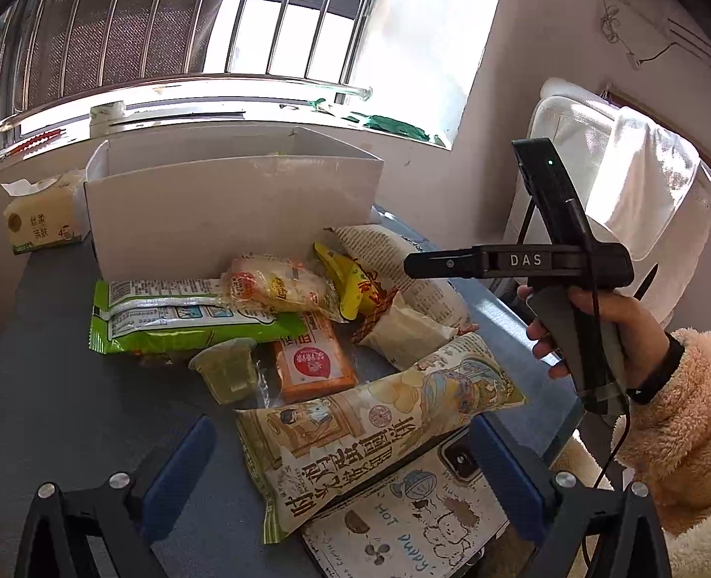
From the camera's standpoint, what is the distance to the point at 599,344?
0.171m

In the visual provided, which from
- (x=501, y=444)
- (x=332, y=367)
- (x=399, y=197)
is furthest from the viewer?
(x=399, y=197)

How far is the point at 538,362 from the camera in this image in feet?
0.977

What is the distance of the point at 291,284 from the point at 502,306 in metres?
0.280

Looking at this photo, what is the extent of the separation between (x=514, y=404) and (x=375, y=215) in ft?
1.138

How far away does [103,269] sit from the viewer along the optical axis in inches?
7.38

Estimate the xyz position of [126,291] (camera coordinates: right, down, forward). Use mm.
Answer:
(-155, -3, 168)

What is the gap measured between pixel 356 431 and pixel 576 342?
17.4cm

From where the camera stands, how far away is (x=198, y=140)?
1.130 feet

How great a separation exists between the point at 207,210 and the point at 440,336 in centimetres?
21.5

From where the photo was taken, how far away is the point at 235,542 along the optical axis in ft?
0.360

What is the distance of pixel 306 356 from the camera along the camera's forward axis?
8.38 inches

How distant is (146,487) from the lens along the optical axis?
53 millimetres

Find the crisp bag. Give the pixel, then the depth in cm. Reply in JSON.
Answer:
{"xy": [375, 424], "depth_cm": 13.9}

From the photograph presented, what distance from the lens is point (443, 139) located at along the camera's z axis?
0.748 meters

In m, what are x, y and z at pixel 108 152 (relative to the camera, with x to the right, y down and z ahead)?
(-0.306, -0.187, 0.268)

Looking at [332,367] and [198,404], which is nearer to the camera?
[198,404]

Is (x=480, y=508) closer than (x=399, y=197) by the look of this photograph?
Yes
